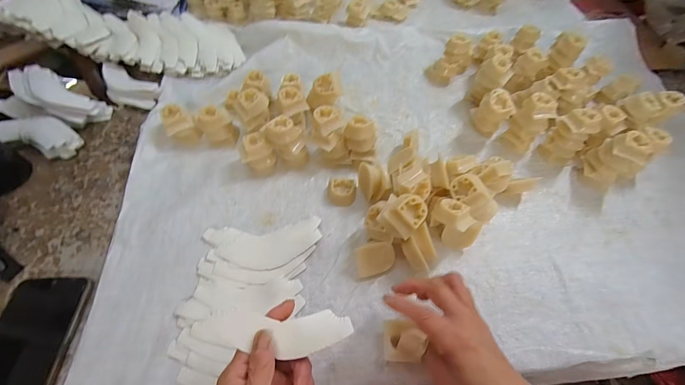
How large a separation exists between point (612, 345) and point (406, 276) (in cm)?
23.3

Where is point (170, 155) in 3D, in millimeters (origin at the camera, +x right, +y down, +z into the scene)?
(-256, -55, 454)

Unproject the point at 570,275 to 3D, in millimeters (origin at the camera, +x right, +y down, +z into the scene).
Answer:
(279, 102, 375)

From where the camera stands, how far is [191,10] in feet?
2.117

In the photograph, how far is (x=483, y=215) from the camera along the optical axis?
1.247 feet

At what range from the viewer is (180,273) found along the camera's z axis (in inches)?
14.07

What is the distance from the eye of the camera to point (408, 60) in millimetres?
585

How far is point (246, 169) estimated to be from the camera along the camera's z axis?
43.6 cm

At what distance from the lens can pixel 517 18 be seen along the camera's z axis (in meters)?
0.695

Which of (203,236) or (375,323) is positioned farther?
(203,236)

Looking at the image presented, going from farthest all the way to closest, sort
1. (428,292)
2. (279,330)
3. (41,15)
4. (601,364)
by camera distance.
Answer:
(41,15)
(601,364)
(428,292)
(279,330)

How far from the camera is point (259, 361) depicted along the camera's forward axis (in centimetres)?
23.7

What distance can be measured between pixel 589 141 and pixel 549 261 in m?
0.212

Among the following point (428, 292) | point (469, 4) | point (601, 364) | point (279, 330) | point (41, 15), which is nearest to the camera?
point (279, 330)

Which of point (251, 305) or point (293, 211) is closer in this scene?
point (251, 305)

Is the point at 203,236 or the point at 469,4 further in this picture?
the point at 469,4

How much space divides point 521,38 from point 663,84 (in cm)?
28.4

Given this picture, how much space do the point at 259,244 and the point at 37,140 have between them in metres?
0.369

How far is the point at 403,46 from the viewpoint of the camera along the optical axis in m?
0.600

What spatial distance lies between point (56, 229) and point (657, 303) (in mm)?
738

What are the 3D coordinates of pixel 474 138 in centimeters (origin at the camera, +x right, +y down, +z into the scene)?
(21.2, -8.6, 49.2)

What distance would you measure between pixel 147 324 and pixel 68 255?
0.146 metres

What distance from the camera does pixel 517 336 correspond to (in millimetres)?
337
